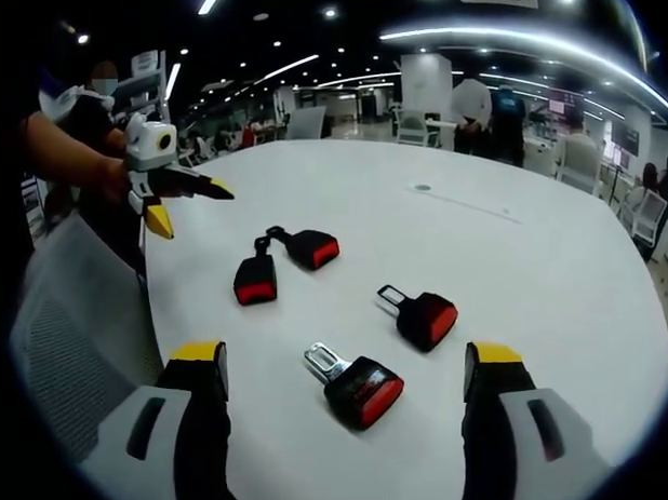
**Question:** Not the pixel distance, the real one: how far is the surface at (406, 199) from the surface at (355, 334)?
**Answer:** Around 358 mm.

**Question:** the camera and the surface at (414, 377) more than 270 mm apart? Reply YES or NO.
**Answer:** NO.

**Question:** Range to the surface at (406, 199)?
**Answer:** Around 483 mm.

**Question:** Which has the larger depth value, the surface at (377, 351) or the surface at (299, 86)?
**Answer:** The surface at (299, 86).

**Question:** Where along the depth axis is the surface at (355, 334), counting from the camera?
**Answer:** Around 221 mm.

